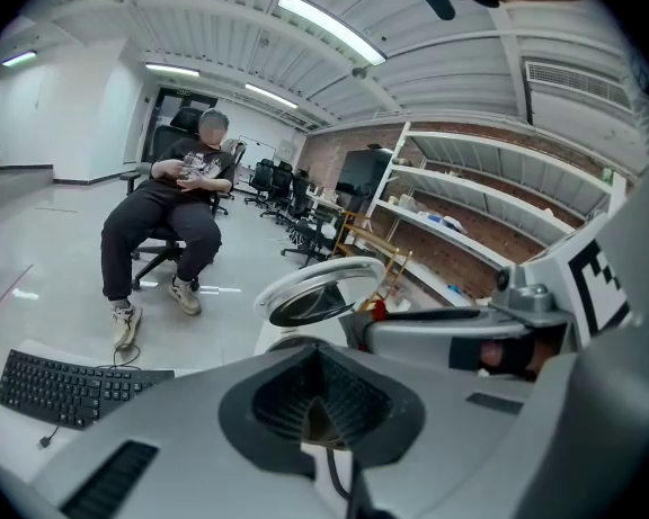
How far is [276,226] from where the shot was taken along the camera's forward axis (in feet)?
9.907

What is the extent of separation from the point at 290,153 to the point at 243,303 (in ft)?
16.315

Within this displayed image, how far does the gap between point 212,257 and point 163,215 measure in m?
0.362

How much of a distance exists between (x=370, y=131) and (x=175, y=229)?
3.551 m

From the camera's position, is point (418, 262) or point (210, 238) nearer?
point (210, 238)

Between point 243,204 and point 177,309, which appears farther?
point 243,204

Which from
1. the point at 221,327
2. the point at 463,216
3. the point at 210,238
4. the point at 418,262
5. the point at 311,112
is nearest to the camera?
the point at 210,238

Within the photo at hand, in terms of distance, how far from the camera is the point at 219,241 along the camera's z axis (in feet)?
2.536

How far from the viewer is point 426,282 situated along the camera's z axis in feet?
4.265

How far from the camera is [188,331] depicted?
704mm

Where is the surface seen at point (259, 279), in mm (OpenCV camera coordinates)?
(-565, 177, 1409)

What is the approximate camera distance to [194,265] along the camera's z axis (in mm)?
739

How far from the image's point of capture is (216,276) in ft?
3.928

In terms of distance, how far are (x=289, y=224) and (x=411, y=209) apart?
244.9 centimetres

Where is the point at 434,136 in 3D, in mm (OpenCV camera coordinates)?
(1073, -1189, 1277)

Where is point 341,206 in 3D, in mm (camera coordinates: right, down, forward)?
(326, -983, 3055)

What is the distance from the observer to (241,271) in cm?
139.5

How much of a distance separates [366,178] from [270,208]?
8.822ft

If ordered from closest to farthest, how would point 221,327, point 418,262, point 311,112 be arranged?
point 221,327 → point 418,262 → point 311,112

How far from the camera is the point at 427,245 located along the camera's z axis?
1.868 m

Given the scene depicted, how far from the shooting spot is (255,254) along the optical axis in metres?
1.771

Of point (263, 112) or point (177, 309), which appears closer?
point (177, 309)

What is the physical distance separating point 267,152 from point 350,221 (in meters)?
4.227
